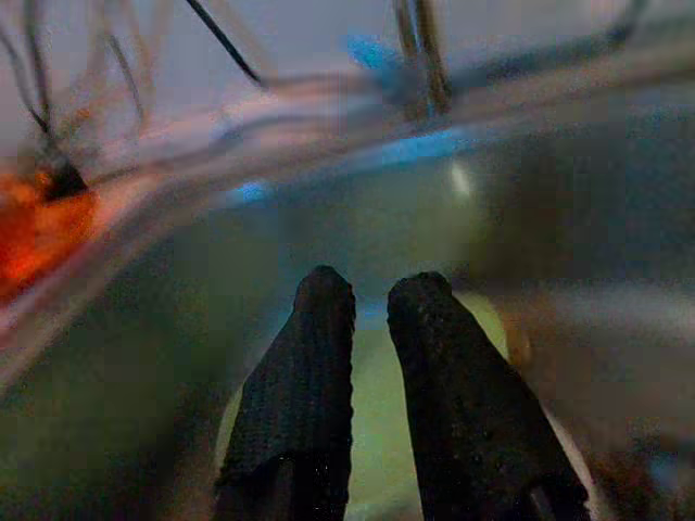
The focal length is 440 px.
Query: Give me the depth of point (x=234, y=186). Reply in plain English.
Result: In this image, the depth of point (x=234, y=186) is roughly 36.1 cm.
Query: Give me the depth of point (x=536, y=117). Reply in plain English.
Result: In this image, the depth of point (x=536, y=117) is roughly 29.5 cm.
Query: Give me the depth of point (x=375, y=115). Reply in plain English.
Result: In this image, the depth of point (x=375, y=115) is roughly 36.4 cm.
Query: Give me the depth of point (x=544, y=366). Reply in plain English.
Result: In this image, the depth of point (x=544, y=366) is roughly 32.6 cm.
